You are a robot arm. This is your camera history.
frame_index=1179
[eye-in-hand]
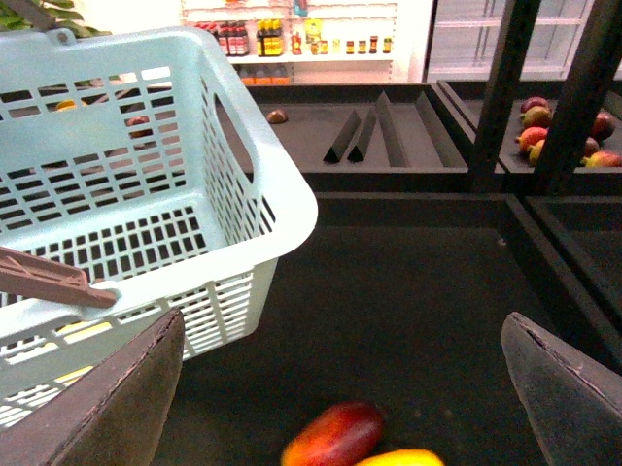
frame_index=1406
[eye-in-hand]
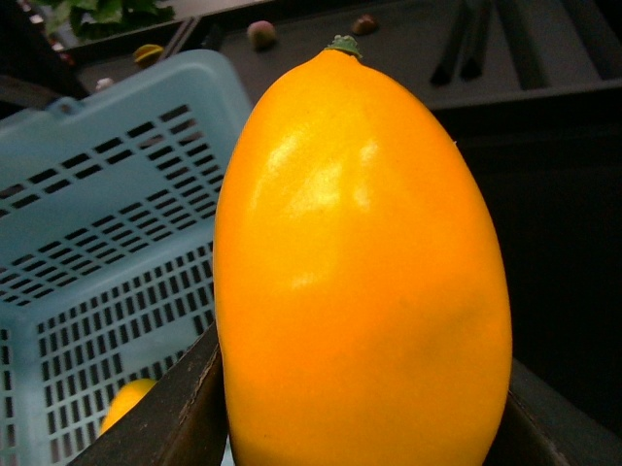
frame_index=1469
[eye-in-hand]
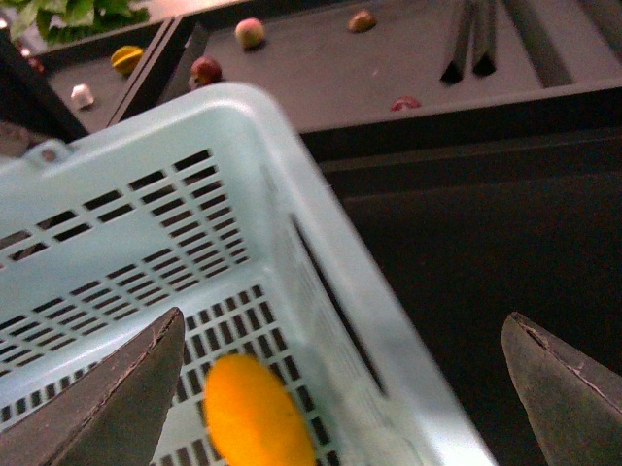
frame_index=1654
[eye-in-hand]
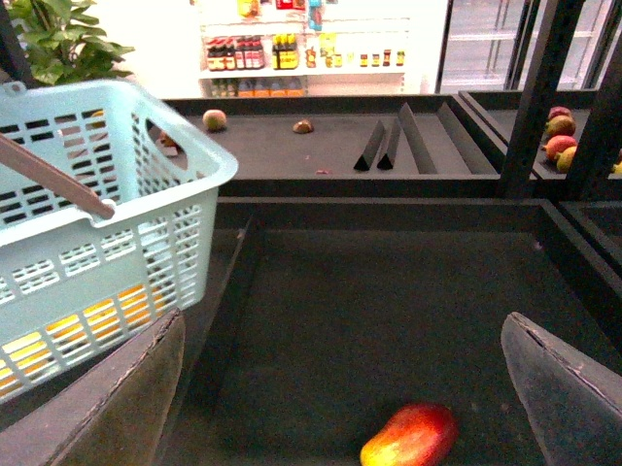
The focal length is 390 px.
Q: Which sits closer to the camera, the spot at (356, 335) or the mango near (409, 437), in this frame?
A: the mango near (409, 437)
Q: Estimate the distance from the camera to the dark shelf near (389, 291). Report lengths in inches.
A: 27.2 inches
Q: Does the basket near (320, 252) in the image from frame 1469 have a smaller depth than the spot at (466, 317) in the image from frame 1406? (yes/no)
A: no
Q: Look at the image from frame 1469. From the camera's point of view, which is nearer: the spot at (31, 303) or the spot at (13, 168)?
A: the spot at (13, 168)
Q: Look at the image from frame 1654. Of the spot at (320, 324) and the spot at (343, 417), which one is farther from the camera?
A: the spot at (320, 324)
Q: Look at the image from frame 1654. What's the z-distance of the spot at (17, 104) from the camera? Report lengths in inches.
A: 18.0 inches
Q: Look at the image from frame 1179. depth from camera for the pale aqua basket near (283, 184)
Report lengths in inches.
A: 9.5 inches
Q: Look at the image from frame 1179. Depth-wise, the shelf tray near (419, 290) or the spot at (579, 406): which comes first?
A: the spot at (579, 406)
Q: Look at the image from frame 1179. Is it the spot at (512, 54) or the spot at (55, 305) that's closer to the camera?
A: the spot at (55, 305)
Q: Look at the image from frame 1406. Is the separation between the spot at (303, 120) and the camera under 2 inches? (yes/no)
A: no
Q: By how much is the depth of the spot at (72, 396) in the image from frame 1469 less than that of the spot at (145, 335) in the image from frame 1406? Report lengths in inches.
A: 13.0 inches
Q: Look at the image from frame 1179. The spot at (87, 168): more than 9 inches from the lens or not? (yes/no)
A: yes
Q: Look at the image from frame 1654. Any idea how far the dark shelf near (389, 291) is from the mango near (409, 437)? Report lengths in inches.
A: 11.8 inches
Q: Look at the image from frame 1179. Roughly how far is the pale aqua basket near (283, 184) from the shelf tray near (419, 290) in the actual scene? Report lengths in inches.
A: 18.2 inches
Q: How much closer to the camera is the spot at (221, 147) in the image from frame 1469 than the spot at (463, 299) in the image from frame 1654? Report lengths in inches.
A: 16.9 inches
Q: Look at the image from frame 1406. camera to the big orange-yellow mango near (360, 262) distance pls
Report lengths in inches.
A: 2.3 inches
